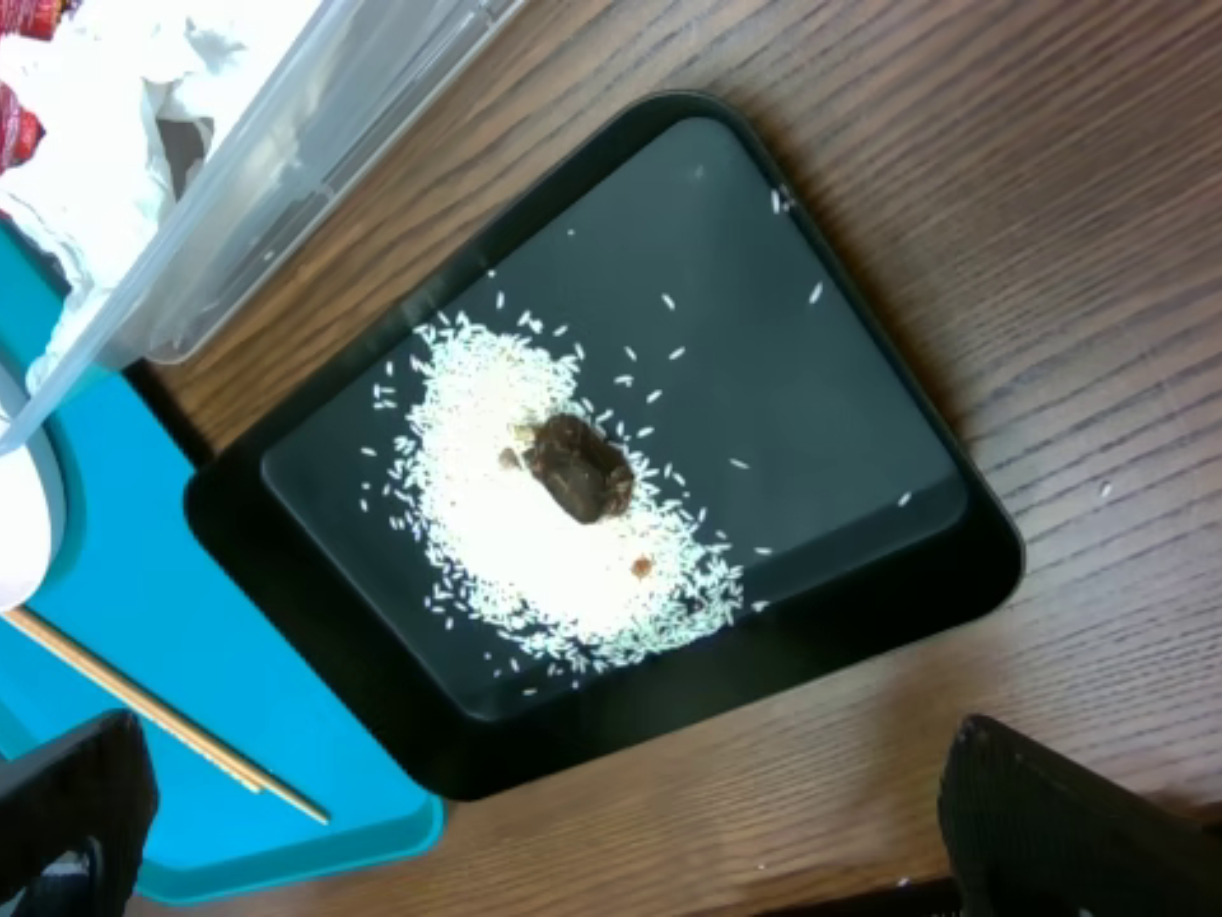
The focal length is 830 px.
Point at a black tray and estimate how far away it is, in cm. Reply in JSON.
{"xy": [660, 217], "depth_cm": 26.9}
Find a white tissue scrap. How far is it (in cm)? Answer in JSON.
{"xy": [146, 62], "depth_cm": 26.0}
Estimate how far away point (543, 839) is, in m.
0.43
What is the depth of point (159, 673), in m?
0.46
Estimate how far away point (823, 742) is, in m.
0.34
